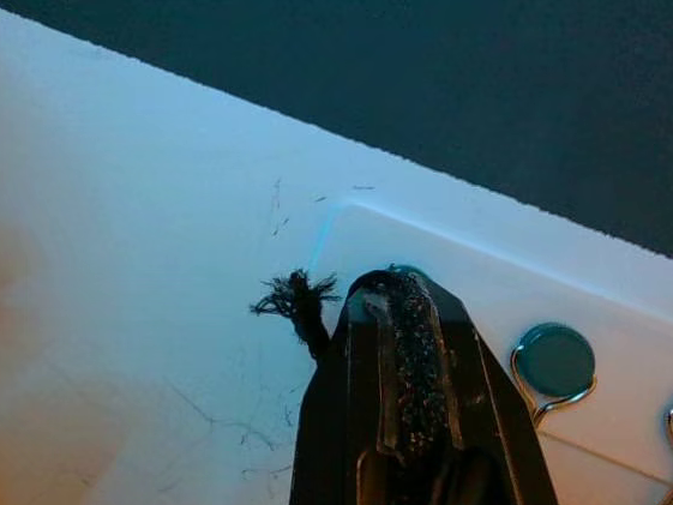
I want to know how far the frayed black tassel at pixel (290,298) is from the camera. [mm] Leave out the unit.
135
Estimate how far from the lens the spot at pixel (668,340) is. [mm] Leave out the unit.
130
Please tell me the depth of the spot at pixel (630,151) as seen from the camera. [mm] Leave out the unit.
141
